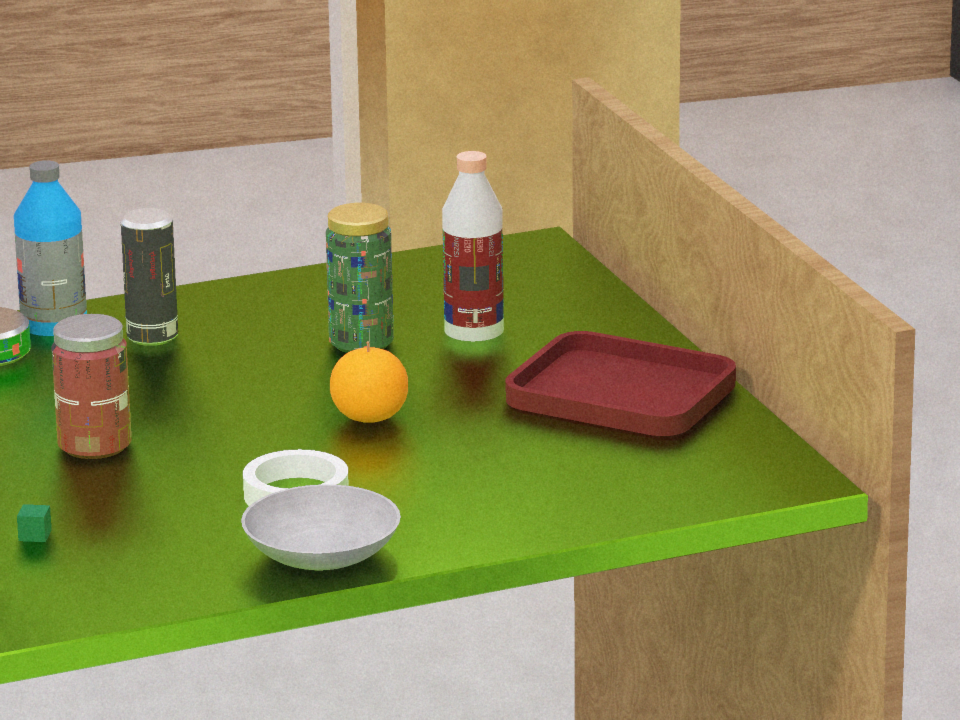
Prompt: what depth is the jar @ <359, 277> at
Give it in m. No need to be exact. Digits only.
Response: 3.8

Prompt: For the log: distance between the bottle @ <49, 252> and the cube @ <34, 523> (m)? No need to be exact. Digits only.
Response: 0.5

Prompt: distance camera the bottle @ <49, 252>
Give it in m. No need to be exact. Digits only.
Response: 3.9

